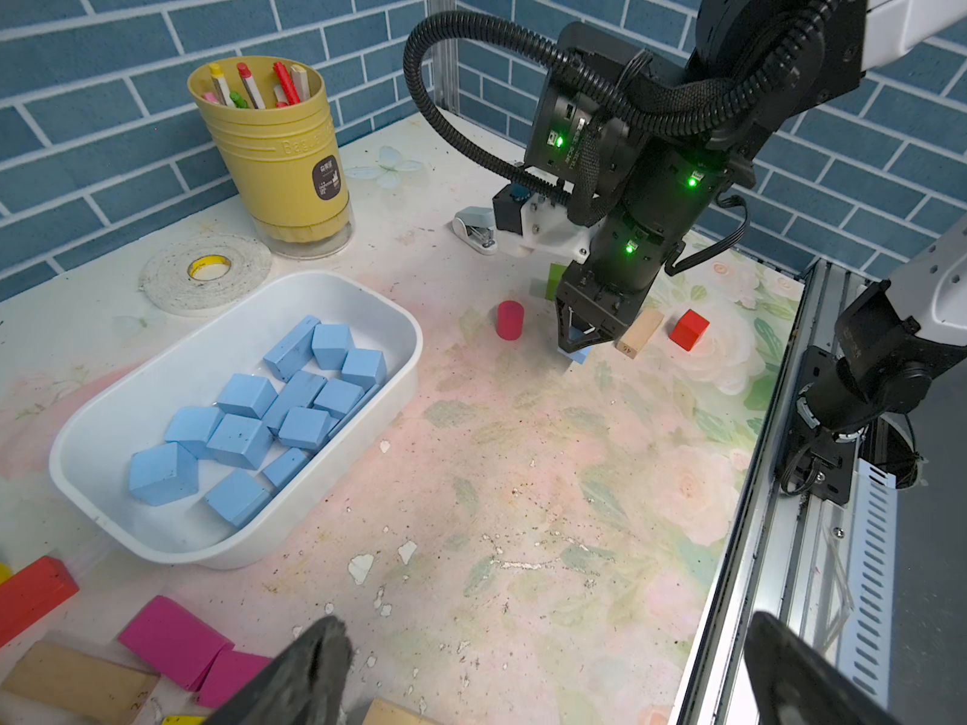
After a 7.9 centimetres push forward along its pointing axis, is the end effector still shy of the blue cube at (164, 466)? Yes or no?
Answer: yes
Looking down from my wrist, is the blue cube at (164, 466) off to my left? Yes or no?
Answer: yes
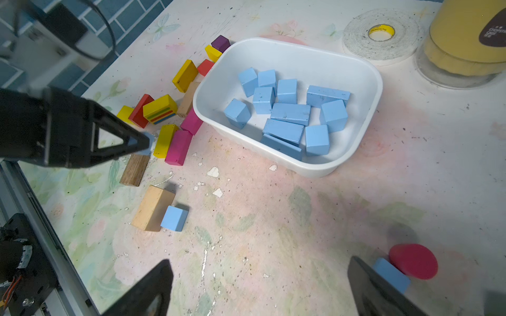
After a 7 centimetres push forward along its pointing axis, is the end effector still shy of the blue block at (394, 277)? Yes or no?
Answer: no
Looking down from my wrist, is the blue block at (394, 277) off to my left? Yes or no?
Answer: no
